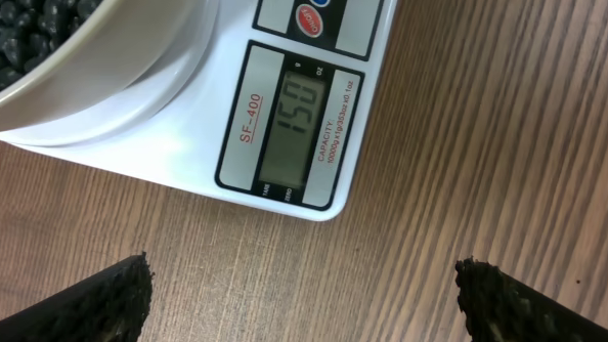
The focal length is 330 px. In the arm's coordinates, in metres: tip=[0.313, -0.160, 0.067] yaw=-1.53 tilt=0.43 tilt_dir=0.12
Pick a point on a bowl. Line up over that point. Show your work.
Bowl: pixel (120, 41)
Spot straight below the gripper: (315, 226)
Offset right in the image ≈ -0.047 m
Offset up in the image ≈ 0.061 m
Image right, in the arm's axes = (cos(yaw), sin(yaw)) = (cos(-1.53), sin(-1.53)) = (0.041, -0.999)
Image up, in the arm's axes = (-sin(yaw), cos(yaw)) = (0.999, 0.041)
Move = offset right × image right + offset up × image up = -0.047 × (0.041, -0.999) + 0.061 × (0.999, 0.041) = (0.059, 0.049) m
Goal = tip + move = (0.313, -0.160) + (0.059, 0.049) = (0.372, -0.111) m
Distance to move = √(0.059² + 0.049²) = 0.077 m
Lined up already (within 0.02 m)? 0.077 ≥ 0.02, so no
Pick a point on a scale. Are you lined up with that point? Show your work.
Scale: pixel (233, 127)
Spot straight below the gripper: (315, 226)
Offset right in the image ≈ -0.038 m
Offset up in the image ≈ 0.046 m
Image right, in the arm's axes = (cos(yaw), sin(yaw)) = (cos(-1.53), sin(-1.53)) = (0.041, -0.999)
Image up, in the arm's axes = (-sin(yaw), cos(yaw)) = (0.999, 0.041)
Move = offset right × image right + offset up × image up = -0.038 × (0.041, -0.999) + 0.046 × (0.999, 0.041) = (0.044, 0.040) m
Goal = tip + move = (0.313, -0.160) + (0.044, 0.040) = (0.357, -0.120) m
Distance to move = √(0.044² + 0.040²) = 0.059 m
Lined up (within 0.02 m)? 0.059 ≥ 0.02, so no
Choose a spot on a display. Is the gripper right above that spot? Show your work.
Display: pixel (302, 89)
Spot straight below the gripper: (315, 226)
Offset right in the image ≈ -0.007 m
Offset up in the image ≈ 0.063 m
Image right, in the arm's axes = (cos(yaw), sin(yaw)) = (cos(-1.53), sin(-1.53)) = (0.041, -0.999)
Image up, in the arm's axes = (-sin(yaw), cos(yaw)) = (0.999, 0.041)
Move = offset right × image right + offset up × image up = -0.007 × (0.041, -0.999) + 0.063 × (0.999, 0.041) = (0.063, 0.010) m
Goal = tip + move = (0.313, -0.160) + (0.063, 0.010) = (0.376, -0.150) m
Distance to move = √(0.063² + 0.010²) = 0.064 m
Lined up (within 0.02 m)? 0.064 ≥ 0.02, so no
